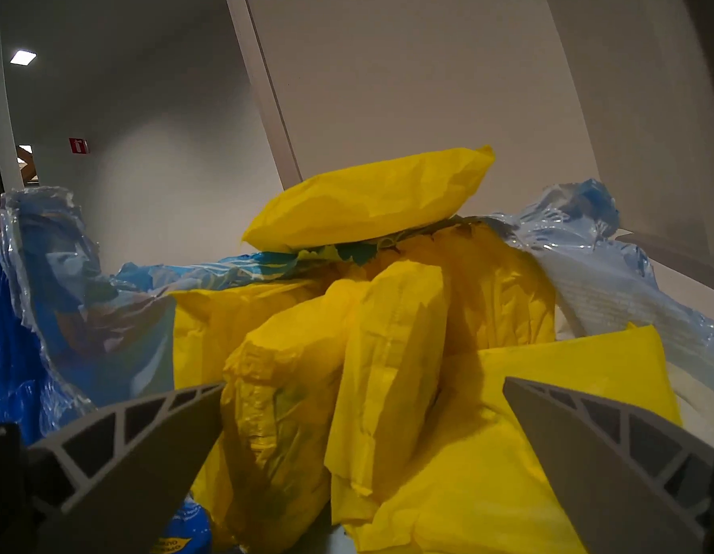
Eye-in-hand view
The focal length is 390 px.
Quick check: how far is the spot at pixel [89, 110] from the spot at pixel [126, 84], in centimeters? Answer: approximately 43.7 cm
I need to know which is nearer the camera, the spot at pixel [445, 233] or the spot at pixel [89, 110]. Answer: the spot at pixel [445, 233]
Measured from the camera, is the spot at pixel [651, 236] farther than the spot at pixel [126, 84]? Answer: no
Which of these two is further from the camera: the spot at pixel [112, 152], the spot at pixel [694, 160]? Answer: the spot at pixel [112, 152]
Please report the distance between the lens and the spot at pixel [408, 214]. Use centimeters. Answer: approximately 15.2 cm
